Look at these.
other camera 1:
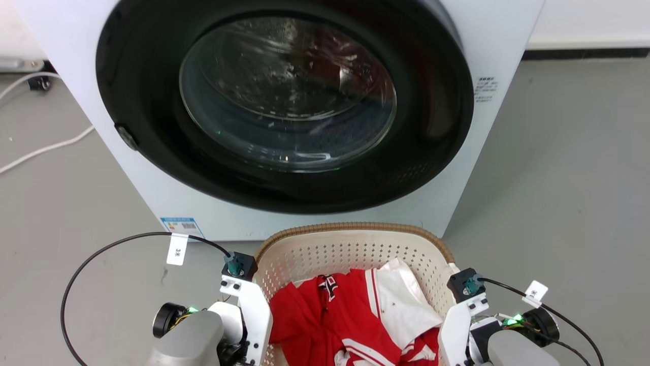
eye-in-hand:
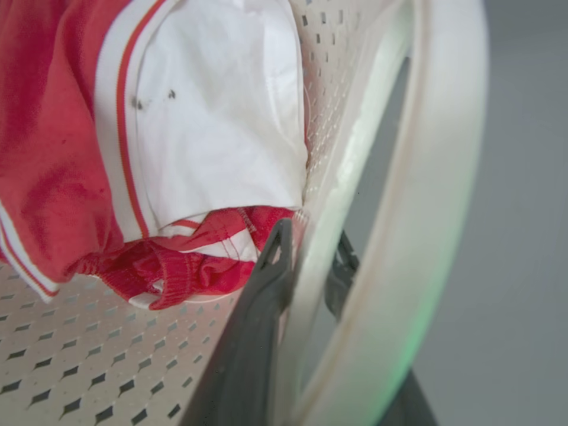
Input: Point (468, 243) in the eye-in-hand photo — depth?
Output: 40.8cm.
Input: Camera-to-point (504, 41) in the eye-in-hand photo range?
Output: It's 43.6cm away.
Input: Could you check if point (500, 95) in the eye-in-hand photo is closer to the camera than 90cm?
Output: yep
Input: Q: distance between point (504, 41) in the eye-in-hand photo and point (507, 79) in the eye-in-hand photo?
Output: It comes to 6.8cm.
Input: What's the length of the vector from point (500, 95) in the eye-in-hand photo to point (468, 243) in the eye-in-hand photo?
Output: They're about 23.4cm apart.
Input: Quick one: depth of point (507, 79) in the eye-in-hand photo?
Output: That's 42.7cm.
